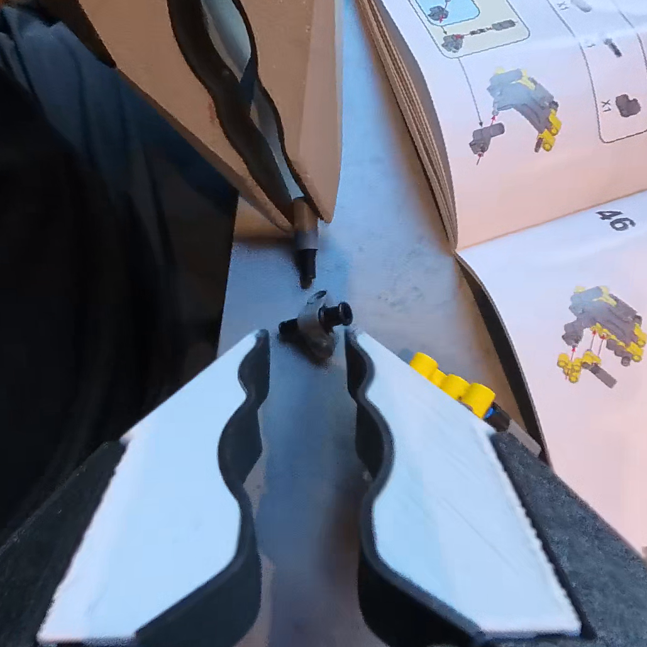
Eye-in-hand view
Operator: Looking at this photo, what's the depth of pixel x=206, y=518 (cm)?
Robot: About 7.4 cm
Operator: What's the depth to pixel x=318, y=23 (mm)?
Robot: About 128 mm
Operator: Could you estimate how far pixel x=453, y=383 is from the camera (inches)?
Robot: About 5.7 in
